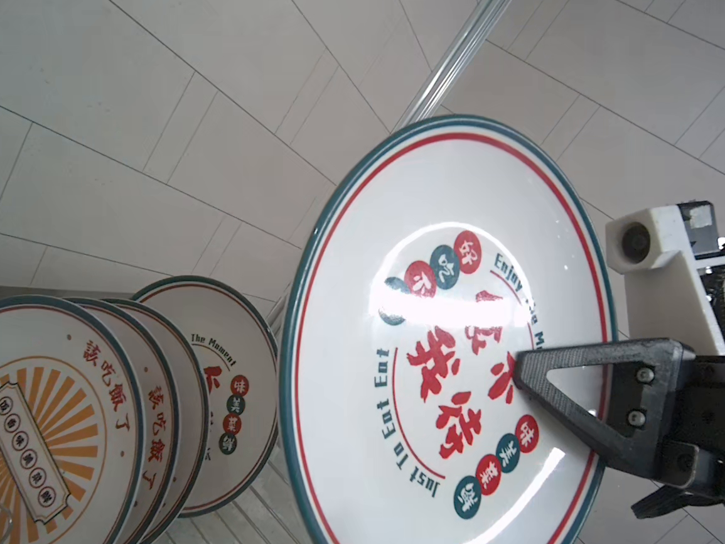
Depth to the spot at pixel <244, 209>, please. Measure in cm. Just the number. Answer: 69.2
Depth to the spot at pixel <137, 55>, please. Measure in cm. Just the number. Answer: 47.0
Depth to the spot at pixel <322, 418>, please. Measure in cm. Just the number. Answer: 13.6
